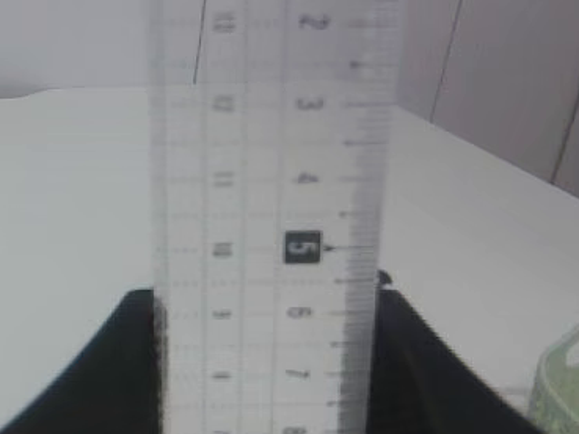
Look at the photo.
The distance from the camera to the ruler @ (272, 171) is 10.3 cm.
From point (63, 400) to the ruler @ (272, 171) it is 3.8 cm.
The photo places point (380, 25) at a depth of 9.6 cm.
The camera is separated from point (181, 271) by 11.1 cm.
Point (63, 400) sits 8.7 cm from the camera.
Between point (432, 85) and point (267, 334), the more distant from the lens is point (432, 85).
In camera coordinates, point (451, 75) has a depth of 110.1 cm.
